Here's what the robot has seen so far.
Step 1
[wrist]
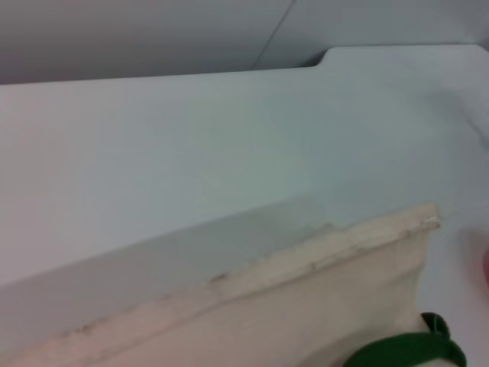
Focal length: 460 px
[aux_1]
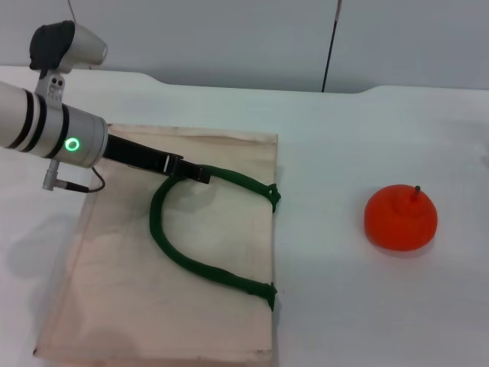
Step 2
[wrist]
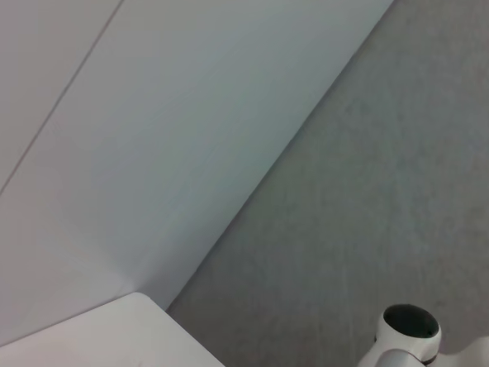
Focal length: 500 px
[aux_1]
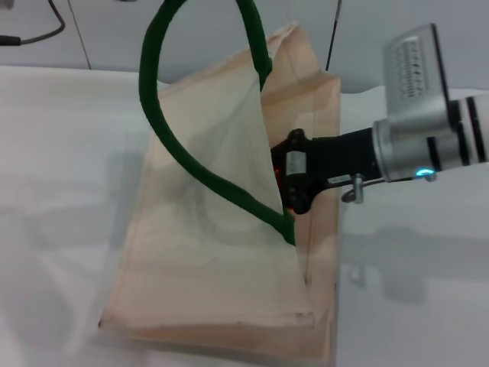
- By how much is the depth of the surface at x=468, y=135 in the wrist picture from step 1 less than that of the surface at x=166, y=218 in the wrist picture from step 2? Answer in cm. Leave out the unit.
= 22.9
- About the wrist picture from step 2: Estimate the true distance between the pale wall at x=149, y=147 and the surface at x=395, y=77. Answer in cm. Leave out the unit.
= 67.6
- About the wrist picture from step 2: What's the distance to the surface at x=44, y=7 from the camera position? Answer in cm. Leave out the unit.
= 32.4
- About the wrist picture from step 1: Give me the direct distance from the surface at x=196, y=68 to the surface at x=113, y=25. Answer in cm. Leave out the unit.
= 9.7
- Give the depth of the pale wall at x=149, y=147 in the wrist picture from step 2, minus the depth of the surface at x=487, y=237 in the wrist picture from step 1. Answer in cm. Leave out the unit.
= 12.6
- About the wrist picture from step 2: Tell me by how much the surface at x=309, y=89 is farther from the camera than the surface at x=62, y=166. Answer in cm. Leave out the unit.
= 51.6
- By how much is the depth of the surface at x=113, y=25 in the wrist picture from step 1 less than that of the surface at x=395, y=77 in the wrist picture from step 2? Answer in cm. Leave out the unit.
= 72.4
